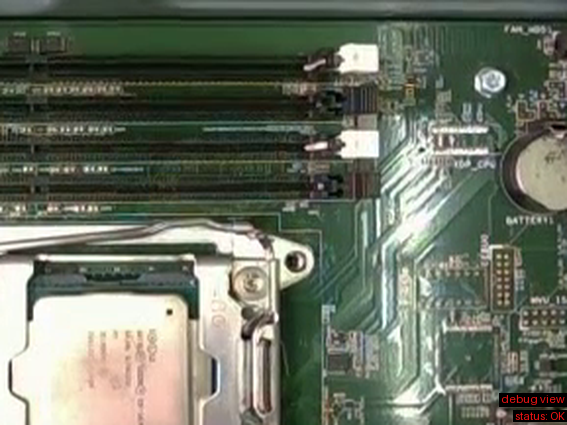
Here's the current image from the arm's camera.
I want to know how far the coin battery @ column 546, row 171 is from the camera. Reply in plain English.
Its depth is about 21.1 centimeters.
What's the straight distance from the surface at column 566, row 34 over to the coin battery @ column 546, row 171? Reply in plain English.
3.6 centimeters
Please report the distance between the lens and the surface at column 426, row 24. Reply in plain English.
Around 21.1 centimeters.
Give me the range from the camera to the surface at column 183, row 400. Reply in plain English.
19.1 centimeters or so.
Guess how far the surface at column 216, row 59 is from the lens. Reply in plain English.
I'd say 19.7 centimeters.
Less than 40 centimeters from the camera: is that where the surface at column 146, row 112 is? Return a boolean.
True
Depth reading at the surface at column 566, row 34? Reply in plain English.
The depth is 21.3 centimeters.
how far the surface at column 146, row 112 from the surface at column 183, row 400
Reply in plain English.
The distance is about 7.3 centimeters.
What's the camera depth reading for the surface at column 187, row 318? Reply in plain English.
Its depth is about 19.1 centimeters.
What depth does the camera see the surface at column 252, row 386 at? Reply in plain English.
Its depth is about 19.7 centimeters.
